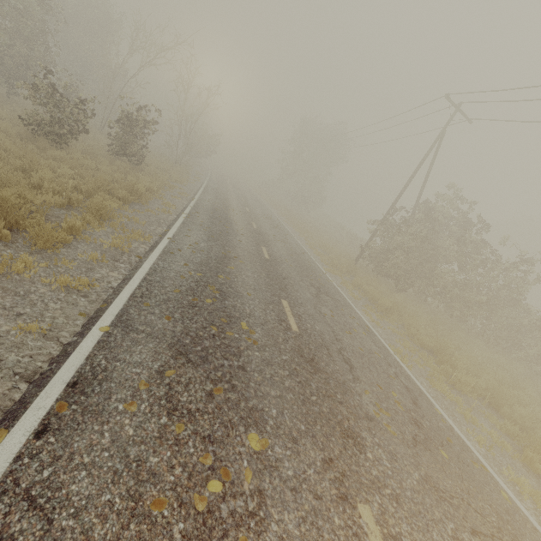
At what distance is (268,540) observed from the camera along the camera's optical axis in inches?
98.4

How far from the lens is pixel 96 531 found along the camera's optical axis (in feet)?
6.91

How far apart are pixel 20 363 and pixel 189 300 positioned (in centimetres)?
281

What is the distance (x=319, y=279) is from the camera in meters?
11.7

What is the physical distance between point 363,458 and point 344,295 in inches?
320

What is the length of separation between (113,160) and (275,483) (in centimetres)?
1739

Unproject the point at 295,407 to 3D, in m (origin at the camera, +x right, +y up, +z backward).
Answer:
(0.38, -2.07, -4.16)

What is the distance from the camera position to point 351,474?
352cm

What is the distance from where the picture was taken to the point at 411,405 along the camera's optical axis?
588 cm

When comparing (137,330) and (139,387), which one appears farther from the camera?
(137,330)

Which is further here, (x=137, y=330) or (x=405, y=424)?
(x=405, y=424)

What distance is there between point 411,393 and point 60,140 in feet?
52.4

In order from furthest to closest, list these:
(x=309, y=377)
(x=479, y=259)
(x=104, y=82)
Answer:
(x=104, y=82) → (x=479, y=259) → (x=309, y=377)

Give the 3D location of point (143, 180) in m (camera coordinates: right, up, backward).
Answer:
(-5.90, 4.18, -12.70)

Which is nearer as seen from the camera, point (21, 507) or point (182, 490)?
point (21, 507)

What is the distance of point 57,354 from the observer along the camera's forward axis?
346 centimetres

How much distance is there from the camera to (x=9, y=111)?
50.2 ft

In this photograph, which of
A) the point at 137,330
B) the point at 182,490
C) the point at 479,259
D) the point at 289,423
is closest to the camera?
the point at 182,490

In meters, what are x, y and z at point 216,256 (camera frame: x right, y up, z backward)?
(-1.70, 0.43, -8.63)

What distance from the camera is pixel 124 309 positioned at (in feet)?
15.1

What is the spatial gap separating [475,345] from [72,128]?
2167cm

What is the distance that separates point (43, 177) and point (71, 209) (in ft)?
4.60
